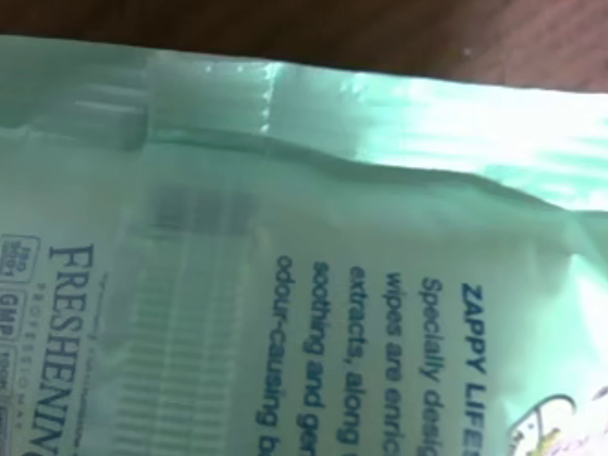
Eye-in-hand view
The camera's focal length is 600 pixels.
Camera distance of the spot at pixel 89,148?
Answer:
approx. 6.6 cm
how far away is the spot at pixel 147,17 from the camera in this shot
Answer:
approx. 7.5 cm
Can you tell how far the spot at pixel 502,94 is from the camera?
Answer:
approx. 7.7 cm
